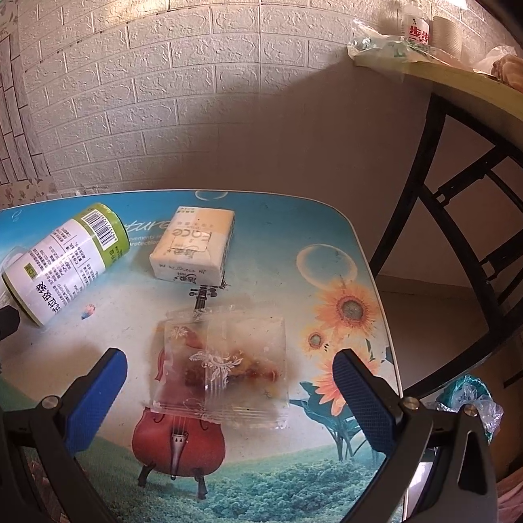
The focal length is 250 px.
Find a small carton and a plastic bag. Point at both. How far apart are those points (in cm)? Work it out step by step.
Small carton: at (191, 249), depth ~ 16.0 cm
Plastic bag: at (225, 358), depth ~ 11.8 cm
Offset in the image plane ~ 6.3 cm
Depth offset = 16.0 - 11.8 = 4.2 cm
Distance = sqrt(offset in the image plane**2 + depth offset**2) = sqrt(6.3**2 + 4.2**2) = 7.6 cm
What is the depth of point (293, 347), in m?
0.135
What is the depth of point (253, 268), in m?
0.178
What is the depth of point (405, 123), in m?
0.391
